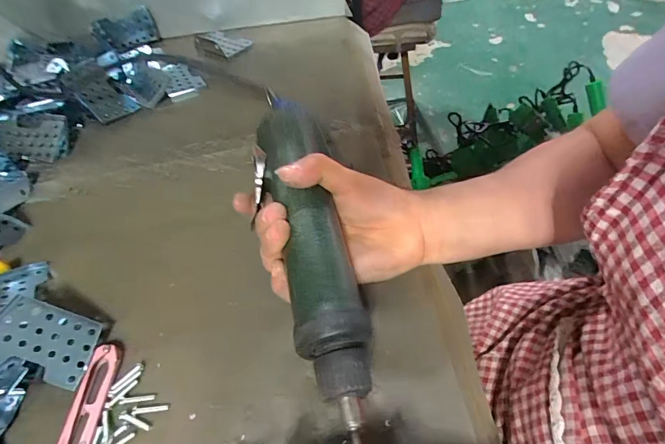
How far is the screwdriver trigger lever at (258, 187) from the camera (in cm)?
26.5
